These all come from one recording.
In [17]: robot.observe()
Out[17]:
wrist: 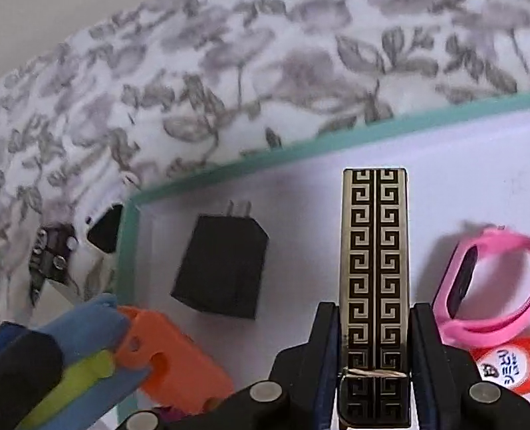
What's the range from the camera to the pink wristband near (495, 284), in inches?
7.1 inches.

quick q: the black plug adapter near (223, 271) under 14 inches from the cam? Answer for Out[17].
yes

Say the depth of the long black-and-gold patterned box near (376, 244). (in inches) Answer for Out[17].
That's 4.6 inches.

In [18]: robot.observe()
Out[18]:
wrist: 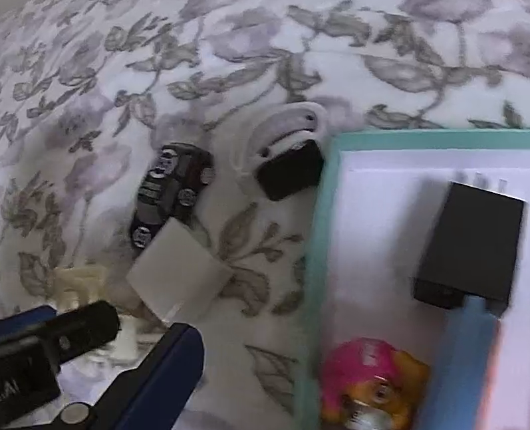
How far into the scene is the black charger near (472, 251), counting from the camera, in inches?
Maybe 5.9 inches.

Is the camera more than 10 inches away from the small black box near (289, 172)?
no

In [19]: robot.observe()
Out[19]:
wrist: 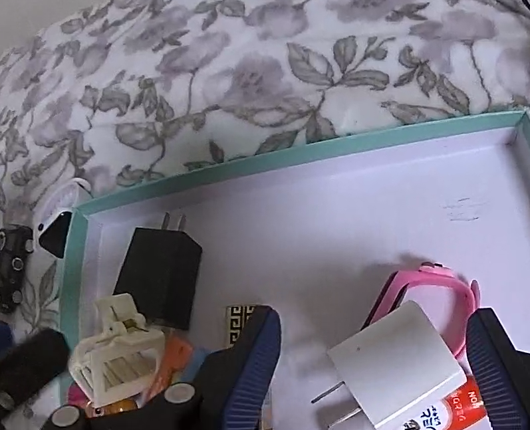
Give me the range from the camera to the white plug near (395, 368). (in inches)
About 5.6 inches from the camera.

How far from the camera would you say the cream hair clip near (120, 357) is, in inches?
The cream hair clip near (120, 357) sits about 7.3 inches away.

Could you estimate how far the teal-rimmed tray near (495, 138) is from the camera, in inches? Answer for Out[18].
Roughly 6.7 inches from the viewpoint.

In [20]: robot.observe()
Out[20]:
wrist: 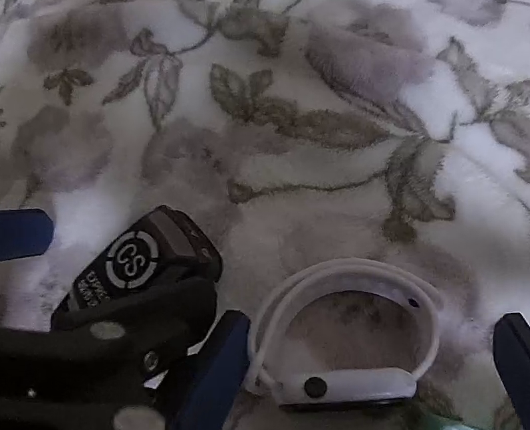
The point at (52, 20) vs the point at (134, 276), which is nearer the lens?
the point at (134, 276)

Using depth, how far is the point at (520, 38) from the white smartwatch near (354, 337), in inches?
6.8 inches or so.

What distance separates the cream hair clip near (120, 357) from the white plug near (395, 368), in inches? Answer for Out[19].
Around 5.1 inches, point to point.

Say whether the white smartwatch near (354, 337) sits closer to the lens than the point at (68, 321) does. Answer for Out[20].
no

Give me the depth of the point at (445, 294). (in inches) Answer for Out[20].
Roughly 5.1 inches.

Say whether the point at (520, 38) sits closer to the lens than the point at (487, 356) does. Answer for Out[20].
no

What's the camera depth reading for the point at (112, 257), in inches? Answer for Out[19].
10.5 inches.

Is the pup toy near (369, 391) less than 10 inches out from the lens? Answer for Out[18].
yes

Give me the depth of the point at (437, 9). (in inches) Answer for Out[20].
Looks like 7.1 inches.

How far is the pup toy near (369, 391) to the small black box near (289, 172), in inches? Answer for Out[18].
Around 4.6 inches.

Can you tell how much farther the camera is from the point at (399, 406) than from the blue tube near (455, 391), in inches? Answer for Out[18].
About 0.9 inches.

